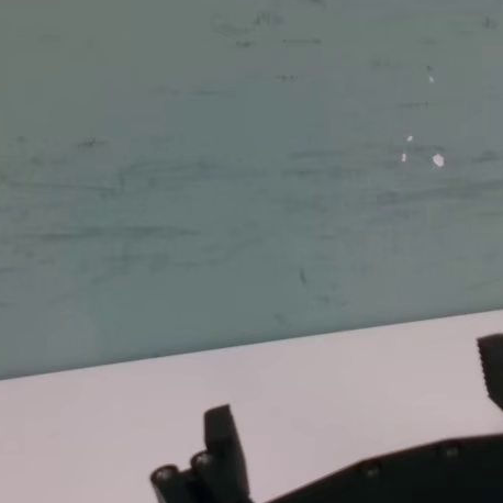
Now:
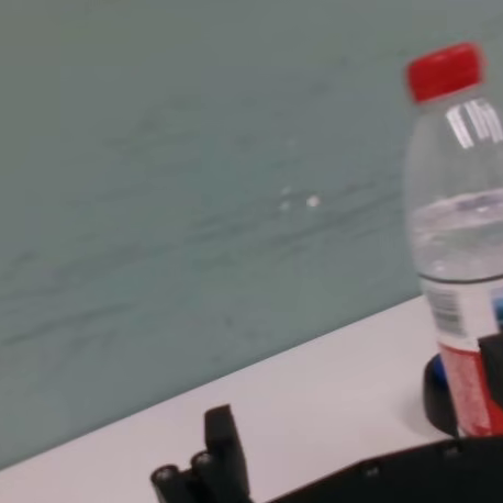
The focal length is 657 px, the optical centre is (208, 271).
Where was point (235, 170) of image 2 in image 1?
[358, 99]
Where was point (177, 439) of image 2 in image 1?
[213, 396]
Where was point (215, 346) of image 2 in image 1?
[280, 303]
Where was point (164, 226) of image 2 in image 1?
[256, 147]
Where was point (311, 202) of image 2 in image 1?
[437, 161]
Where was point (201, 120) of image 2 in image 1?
[333, 27]
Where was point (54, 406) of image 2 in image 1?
[83, 323]
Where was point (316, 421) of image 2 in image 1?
[389, 419]
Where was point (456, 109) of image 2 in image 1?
out of view
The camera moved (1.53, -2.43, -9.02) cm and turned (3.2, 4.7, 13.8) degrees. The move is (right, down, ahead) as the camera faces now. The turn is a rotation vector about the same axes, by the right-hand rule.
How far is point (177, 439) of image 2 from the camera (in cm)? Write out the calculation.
Same point in image 1: (213, 396)
Lens distortion: small
Without the rotation = (213, 396) rotated by (-3.2, -4.7, -13.8) degrees = (194, 436)
Disparity in x = 194 - 177 = 17 px
Pixels from centre = 194 - 208 = -14 px
Depth = (focal length * move right - pixels from centre * move ahead) / disparity = (657 * 1.53 - (-14) * (-9.02)) / 17 = (1005.21 - 126.28) / 17 = 878.93 / 17 = 51.7 cm
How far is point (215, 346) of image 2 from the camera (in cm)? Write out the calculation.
Same point in image 1: (280, 303)
Lens distortion: small
Without the rotation = (280, 303) rotated by (-3.2, -4.7, -13.8) degrees = (236, 328)
Disparity in x = 236 - 215 = 21 px
Pixels from centre = 236 - 208 = 28 px
Depth = (focal length * move right - pixels from centre * move ahead) / disparity = (657 * 1.53 - 28 * (-9.02)) / 21 = (1005.21 - (-252.56)) / 21 = 1257.77 / 21 = 59.9 cm
